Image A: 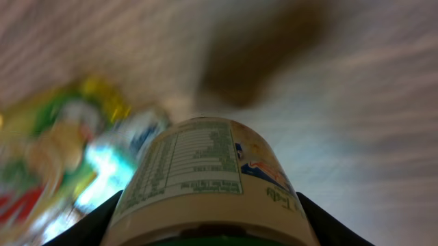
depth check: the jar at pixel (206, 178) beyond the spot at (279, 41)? No
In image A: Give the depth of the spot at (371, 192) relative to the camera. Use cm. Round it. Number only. 15
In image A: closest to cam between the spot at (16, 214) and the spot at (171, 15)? spot at (16, 214)
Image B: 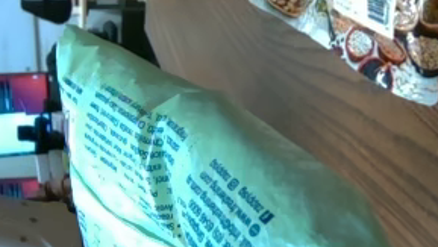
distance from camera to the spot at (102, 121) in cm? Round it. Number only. 12
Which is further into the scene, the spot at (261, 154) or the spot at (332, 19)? spot at (332, 19)
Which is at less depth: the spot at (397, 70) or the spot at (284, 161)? spot at (284, 161)
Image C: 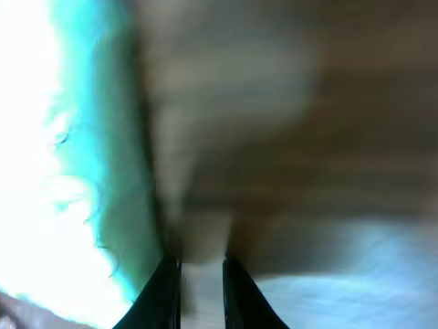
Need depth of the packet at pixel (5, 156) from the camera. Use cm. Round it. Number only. 10
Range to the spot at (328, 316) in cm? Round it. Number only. 9
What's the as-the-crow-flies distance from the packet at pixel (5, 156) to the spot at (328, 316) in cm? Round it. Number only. 12
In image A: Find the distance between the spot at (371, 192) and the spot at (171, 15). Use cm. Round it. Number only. 18
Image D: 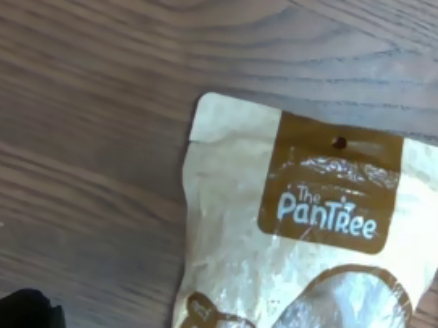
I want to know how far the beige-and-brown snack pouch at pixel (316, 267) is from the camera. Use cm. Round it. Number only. 27
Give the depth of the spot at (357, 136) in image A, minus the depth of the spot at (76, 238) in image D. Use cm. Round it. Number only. -17
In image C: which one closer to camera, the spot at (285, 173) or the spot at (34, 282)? spot at (285, 173)
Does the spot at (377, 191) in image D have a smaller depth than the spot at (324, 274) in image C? No
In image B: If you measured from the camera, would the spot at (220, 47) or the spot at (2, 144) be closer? spot at (220, 47)
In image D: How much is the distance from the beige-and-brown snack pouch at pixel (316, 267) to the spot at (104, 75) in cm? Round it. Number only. 15
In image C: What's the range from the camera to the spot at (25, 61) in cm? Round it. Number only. 8
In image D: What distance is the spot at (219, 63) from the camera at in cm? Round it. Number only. 29
